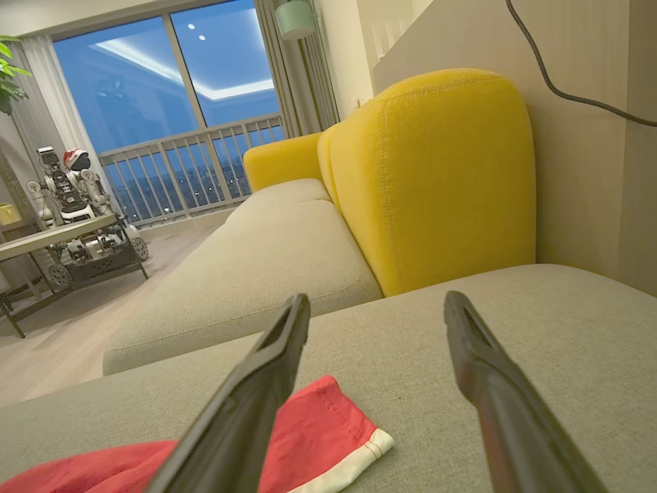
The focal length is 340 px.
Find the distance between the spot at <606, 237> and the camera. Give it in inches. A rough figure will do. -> 16
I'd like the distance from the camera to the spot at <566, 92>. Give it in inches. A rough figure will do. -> 17
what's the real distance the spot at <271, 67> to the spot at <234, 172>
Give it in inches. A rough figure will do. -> 41
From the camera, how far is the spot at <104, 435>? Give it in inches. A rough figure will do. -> 14
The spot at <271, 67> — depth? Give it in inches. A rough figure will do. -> 118
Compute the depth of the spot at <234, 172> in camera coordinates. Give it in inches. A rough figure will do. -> 135
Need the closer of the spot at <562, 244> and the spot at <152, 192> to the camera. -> spot at <562, 244>
